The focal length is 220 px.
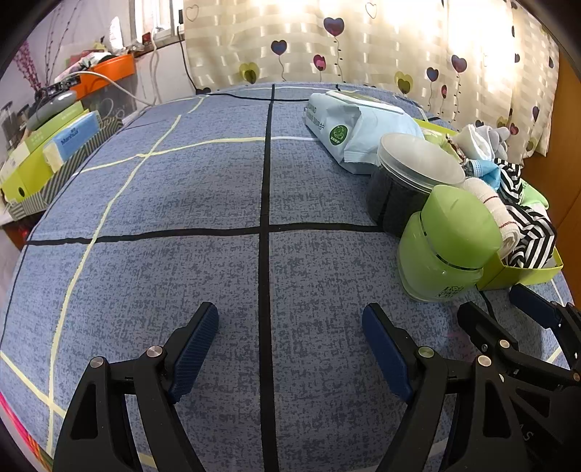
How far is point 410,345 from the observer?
0.07m

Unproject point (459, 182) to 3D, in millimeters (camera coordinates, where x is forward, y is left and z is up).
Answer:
(108, -109, 41)

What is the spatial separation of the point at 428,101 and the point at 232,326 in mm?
769

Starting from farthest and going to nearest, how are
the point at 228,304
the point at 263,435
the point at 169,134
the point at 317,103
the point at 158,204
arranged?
the point at 169,134 > the point at 317,103 > the point at 158,204 > the point at 228,304 > the point at 263,435

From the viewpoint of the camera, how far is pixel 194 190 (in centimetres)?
18.7

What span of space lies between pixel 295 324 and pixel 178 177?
0.18 m

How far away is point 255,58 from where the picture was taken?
40.6 centimetres

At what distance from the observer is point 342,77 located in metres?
0.51

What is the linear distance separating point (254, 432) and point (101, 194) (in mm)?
284

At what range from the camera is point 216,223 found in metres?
0.16

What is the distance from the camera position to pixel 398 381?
0.206ft

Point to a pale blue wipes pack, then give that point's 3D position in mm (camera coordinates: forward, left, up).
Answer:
(348, 127), at (181, -54, 110)

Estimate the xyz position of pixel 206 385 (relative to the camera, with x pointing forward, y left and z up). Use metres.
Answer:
(0.092, 0.042, -0.070)

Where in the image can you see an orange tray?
[105, 73]

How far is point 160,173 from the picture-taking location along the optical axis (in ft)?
0.69

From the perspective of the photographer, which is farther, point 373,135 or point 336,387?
point 373,135

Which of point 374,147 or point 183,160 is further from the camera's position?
point 183,160

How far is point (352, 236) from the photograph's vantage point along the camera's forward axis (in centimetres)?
15.4

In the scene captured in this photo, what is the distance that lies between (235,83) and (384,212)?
54.9 centimetres
